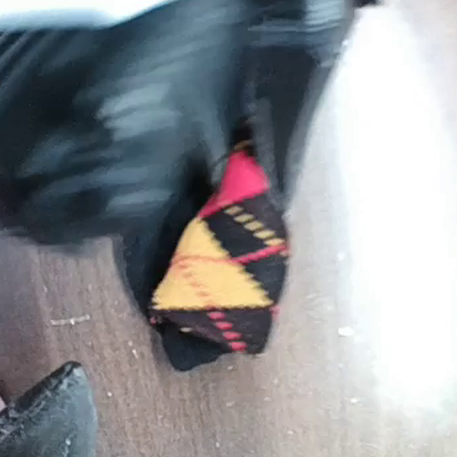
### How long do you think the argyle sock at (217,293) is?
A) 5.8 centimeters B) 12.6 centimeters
A) 5.8 centimeters

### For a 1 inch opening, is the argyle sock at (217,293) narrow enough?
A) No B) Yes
A) No

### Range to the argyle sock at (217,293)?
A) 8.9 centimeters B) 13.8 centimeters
B) 13.8 centimeters

